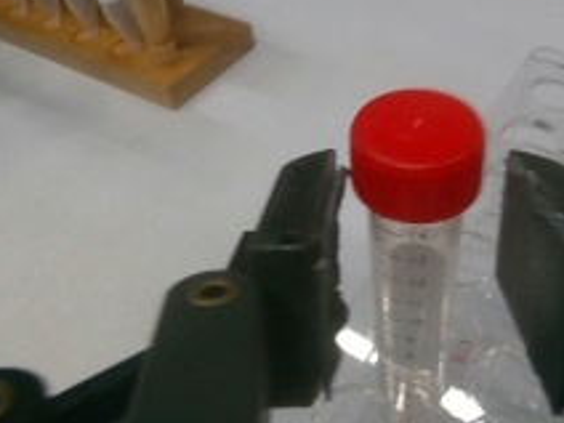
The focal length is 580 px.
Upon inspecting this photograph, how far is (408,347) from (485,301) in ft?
0.089

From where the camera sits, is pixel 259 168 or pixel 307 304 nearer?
pixel 307 304

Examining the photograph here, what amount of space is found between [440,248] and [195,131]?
0.214 m

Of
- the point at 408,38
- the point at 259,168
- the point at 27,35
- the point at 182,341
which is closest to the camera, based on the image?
the point at 182,341

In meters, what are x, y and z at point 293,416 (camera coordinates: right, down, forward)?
(0.005, 0.064, 0.189)

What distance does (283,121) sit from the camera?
0.939 feet

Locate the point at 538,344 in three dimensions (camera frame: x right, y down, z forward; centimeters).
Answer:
(3.7, 1.9, 8.0)

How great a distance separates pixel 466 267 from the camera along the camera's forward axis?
135mm

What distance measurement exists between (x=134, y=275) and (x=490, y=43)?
0.220 meters

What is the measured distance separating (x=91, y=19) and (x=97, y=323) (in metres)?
0.182

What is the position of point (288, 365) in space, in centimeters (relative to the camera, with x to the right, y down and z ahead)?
(0.1, 2.0, 7.8)

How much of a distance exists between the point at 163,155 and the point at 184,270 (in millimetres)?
70

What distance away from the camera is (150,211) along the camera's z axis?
0.259 meters

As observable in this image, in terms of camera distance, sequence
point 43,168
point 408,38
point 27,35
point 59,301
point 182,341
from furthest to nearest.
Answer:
point 27,35 > point 408,38 > point 43,168 > point 59,301 > point 182,341

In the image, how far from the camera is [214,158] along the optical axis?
10.84 inches

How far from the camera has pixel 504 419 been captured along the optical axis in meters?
0.111

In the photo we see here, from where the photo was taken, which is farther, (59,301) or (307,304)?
(59,301)

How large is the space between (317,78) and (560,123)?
6.45 inches

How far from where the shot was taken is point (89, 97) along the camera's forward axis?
321 millimetres

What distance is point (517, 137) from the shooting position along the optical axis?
161 mm

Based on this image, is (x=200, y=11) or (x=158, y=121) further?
(x=200, y=11)

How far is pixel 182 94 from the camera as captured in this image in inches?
11.90

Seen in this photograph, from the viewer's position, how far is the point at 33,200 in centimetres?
27.4
